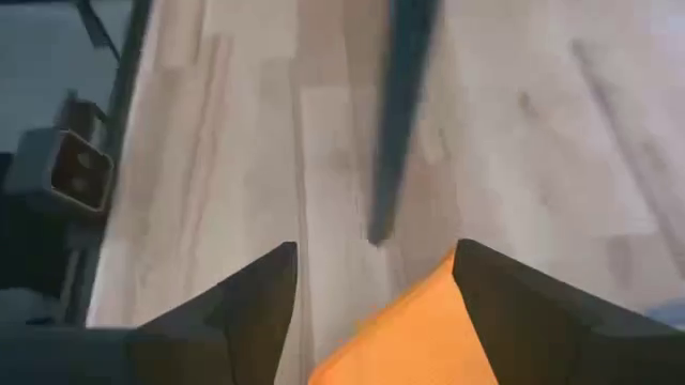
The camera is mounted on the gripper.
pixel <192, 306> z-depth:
6.5 cm
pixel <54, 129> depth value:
21.0 cm
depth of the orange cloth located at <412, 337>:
18.3 cm
